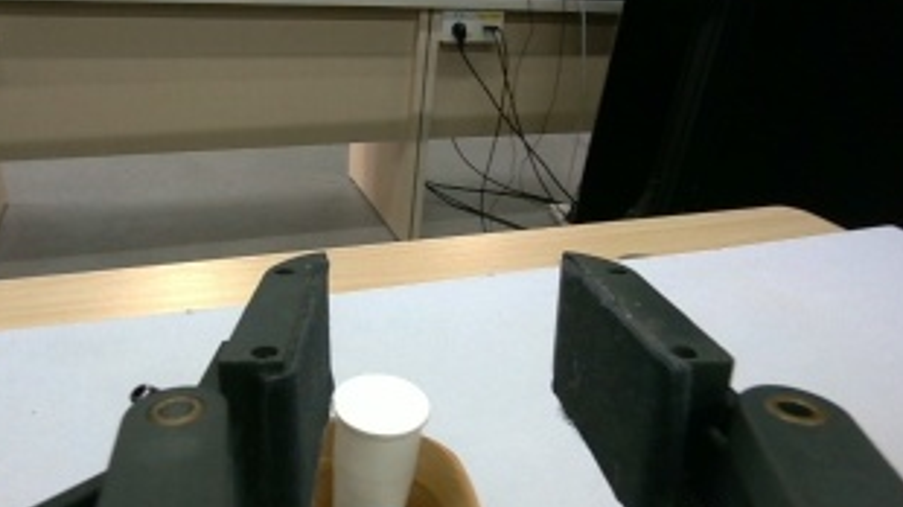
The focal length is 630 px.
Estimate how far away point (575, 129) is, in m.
1.988
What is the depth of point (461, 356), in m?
0.363
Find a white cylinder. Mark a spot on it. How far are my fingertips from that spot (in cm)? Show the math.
Where the fingertips would meet: pixel (449, 296), depth ≈ 11.2 cm
White cylinder: pixel (383, 409), depth ≈ 17.3 cm
Forward = object depth - fingertip depth = 17.3 - 11.2 = 6.1 cm
Right of the fingertips ≈ -1.2 cm
Down from the fingertips ≈ 3.5 cm
Total distance = sqrt(forward^2 + right^2 + down^2) = sqrt(6.1^2 + (-1.2)^2 + 3.5^2) = 7.1 cm
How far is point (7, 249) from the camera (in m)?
1.789
